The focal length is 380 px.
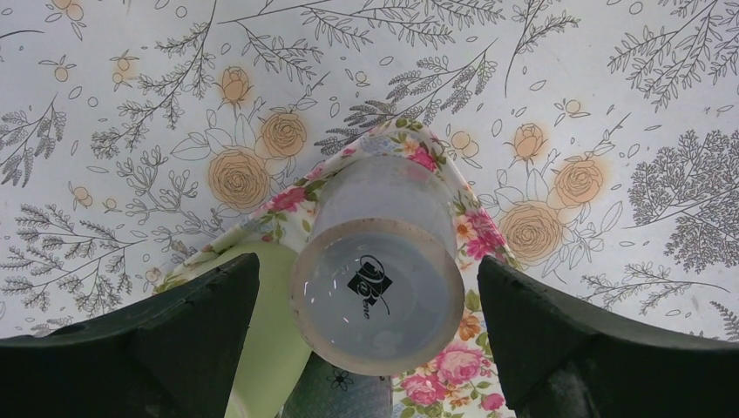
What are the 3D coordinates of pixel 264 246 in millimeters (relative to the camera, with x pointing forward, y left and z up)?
(232, 66, -20)

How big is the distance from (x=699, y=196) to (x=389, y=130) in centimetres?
18.5

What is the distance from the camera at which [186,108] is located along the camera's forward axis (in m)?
0.223

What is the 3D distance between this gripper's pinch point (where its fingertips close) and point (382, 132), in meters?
0.085

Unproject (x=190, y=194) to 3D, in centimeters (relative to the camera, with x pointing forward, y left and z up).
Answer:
(23.8, 11.5, 1.2)

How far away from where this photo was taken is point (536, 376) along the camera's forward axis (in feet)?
0.308

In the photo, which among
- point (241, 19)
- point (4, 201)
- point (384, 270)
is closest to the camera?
point (384, 270)

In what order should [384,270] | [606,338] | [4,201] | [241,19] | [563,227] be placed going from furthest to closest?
[4,201] → [563,227] → [241,19] → [384,270] → [606,338]

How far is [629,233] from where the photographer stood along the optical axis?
22.5cm

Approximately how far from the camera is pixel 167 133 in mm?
228

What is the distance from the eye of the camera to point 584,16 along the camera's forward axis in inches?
7.68

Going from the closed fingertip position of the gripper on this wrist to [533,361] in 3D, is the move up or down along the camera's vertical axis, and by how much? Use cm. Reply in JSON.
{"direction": "down", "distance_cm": 1.9}

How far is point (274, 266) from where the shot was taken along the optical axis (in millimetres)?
212

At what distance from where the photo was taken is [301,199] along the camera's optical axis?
0.753 ft

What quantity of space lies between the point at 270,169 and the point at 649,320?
0.260 meters

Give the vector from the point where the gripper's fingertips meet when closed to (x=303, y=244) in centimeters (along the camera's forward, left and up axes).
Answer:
(8.9, 4.1, -0.1)

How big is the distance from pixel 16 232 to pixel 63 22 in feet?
0.478

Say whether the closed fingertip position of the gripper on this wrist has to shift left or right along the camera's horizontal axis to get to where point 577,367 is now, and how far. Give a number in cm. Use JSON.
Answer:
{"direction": "right", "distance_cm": 4.4}

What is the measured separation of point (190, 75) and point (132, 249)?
0.406ft

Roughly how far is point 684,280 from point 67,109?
39.7cm

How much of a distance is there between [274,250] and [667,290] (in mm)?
247

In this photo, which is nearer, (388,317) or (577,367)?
(577,367)

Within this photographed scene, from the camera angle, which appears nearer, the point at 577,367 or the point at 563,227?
the point at 577,367

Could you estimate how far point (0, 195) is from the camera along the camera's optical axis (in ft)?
0.811

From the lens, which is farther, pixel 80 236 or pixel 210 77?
pixel 80 236

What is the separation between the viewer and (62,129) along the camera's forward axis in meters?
0.232

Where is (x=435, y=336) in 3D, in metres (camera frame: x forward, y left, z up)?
(0.143, -0.024, -0.047)
